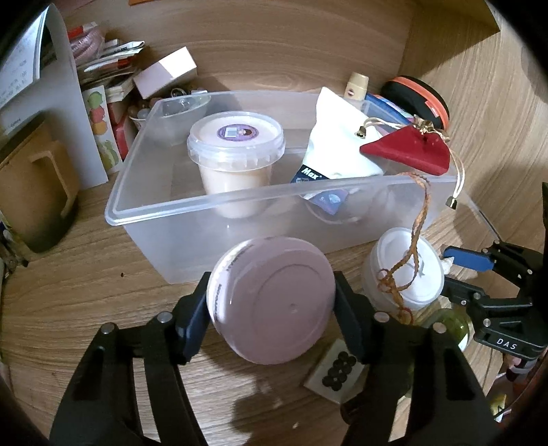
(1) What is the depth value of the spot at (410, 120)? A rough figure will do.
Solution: 0.27m
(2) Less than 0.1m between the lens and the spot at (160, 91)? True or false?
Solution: false
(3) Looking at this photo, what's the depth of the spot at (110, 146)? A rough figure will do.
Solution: 0.17m
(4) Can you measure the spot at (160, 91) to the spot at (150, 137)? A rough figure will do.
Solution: 0.11m
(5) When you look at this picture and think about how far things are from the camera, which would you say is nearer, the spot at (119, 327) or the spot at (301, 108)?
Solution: the spot at (119, 327)
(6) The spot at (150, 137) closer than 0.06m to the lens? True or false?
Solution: false
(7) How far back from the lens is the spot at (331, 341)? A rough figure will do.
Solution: 0.11m
